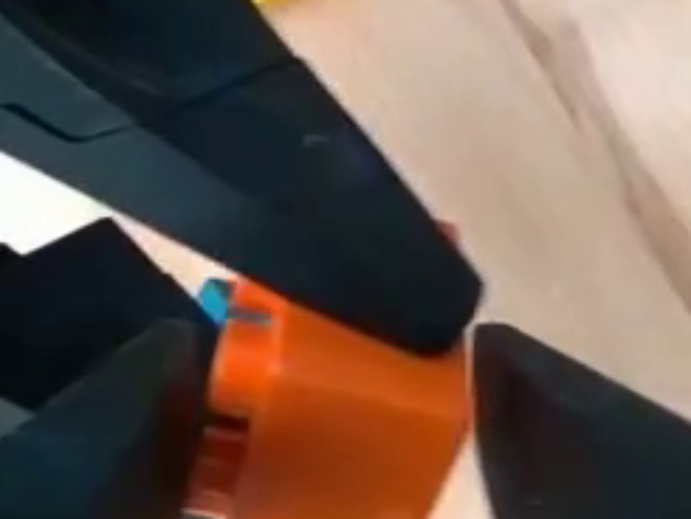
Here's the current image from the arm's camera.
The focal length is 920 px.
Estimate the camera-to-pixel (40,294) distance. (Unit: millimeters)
around 135 mm
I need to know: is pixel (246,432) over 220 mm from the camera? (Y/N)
N
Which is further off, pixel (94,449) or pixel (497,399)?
pixel (497,399)
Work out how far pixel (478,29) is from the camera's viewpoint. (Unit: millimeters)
around 265 mm
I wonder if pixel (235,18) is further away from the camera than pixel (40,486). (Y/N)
Y
